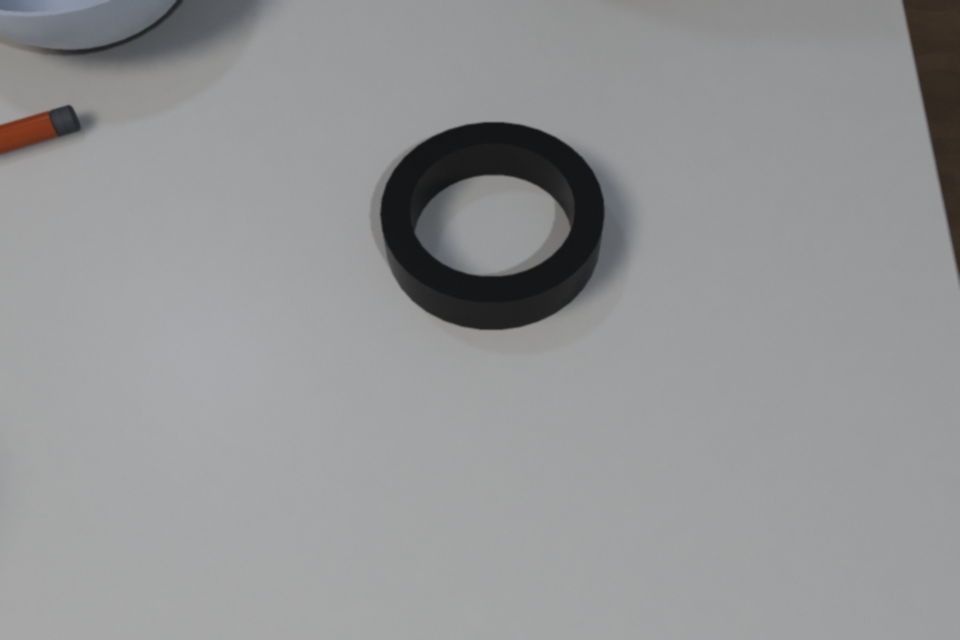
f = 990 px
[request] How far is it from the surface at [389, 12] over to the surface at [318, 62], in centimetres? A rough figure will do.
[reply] 5 centimeters
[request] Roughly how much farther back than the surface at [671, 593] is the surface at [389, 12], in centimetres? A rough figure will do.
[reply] 17 centimeters
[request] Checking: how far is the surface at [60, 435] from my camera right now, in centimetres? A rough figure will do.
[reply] 43 centimeters
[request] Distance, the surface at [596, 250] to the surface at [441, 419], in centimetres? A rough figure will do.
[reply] 10 centimeters
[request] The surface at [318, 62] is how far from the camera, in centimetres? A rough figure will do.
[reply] 54 centimeters
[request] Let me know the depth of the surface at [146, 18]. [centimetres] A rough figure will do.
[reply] 52 centimeters
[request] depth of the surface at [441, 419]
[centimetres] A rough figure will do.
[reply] 43 centimeters
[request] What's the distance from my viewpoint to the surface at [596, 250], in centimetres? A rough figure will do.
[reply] 45 centimeters
